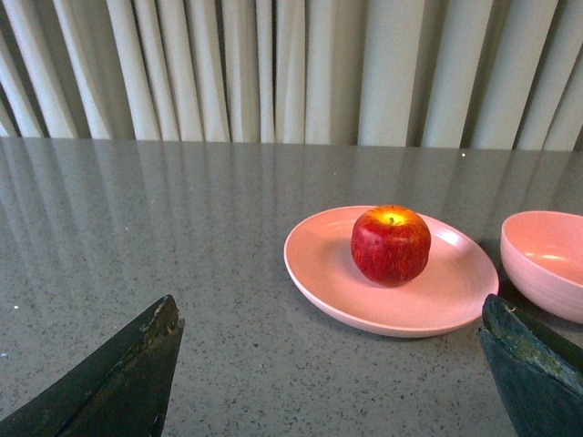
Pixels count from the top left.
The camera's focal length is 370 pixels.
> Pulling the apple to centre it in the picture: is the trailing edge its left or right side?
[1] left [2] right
2
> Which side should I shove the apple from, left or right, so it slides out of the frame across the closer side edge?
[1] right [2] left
2
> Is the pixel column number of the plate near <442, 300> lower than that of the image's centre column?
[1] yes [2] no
2
